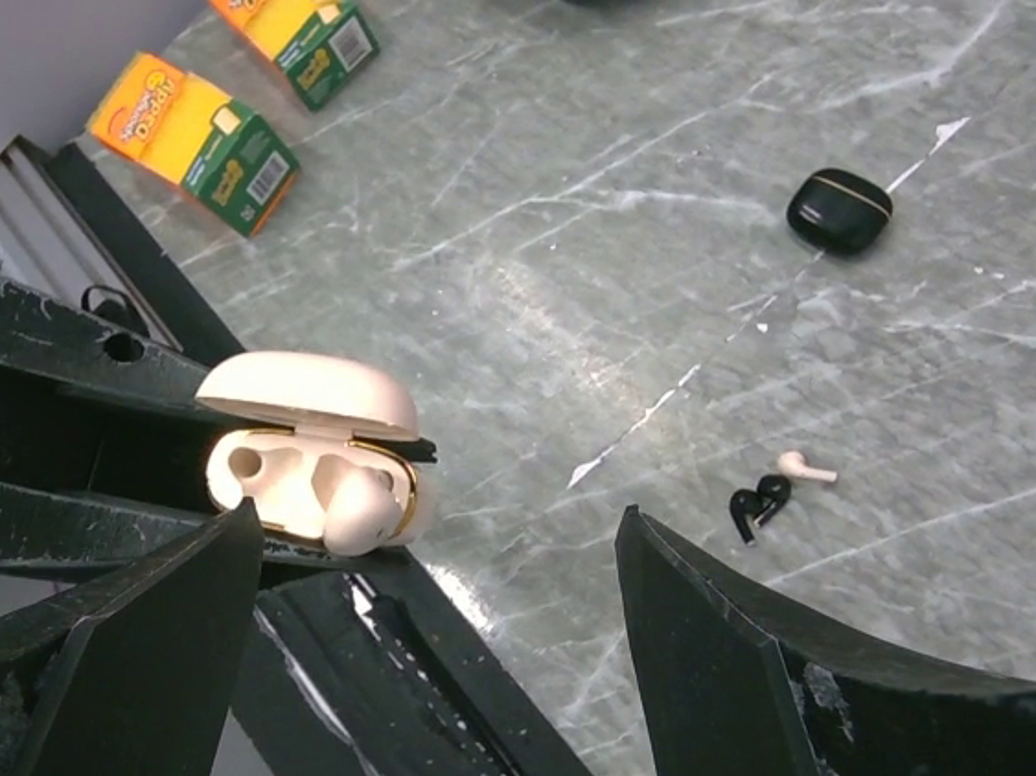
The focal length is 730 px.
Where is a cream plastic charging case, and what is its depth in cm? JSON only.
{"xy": [326, 403], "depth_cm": 15.2}
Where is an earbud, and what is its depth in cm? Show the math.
Position in the image: (363, 513)
Endpoints: (351, 463), (367, 552)
Size in the image = √((367 − 351)² + (552 − 463)²) = 90 px
Actual size ≈ 2.0 cm
Depth = focal length × actual size ÷ size in the image = 730 × 2.0 ÷ 90 = 16.2 cm
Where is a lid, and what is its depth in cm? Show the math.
Position in the image: (273, 387)
Endpoints: (208, 375), (415, 406)
Size in the image = √((415 − 208)² + (406 − 375)²) = 209 px
Actual size ≈ 4.8 cm
Depth = focal length × actual size ÷ size in the image = 730 × 4.8 ÷ 209 = 16.8 cm
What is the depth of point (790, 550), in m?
0.409
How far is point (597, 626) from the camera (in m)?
0.429
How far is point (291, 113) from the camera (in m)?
0.558
